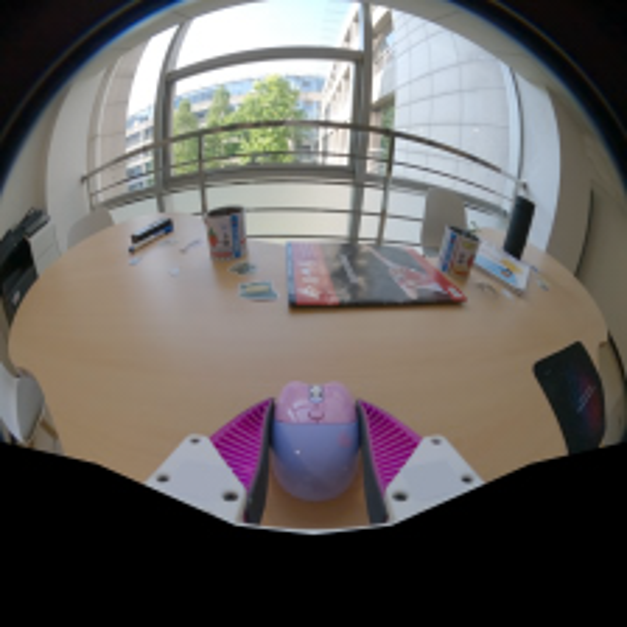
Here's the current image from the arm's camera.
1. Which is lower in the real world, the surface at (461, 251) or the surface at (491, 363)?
The surface at (491, 363)
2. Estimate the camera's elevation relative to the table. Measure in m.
About 0.190 m
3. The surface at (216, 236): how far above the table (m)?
About 0.046 m
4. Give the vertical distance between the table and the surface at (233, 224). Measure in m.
About 0.065 m
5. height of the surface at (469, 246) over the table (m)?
About 0.069 m
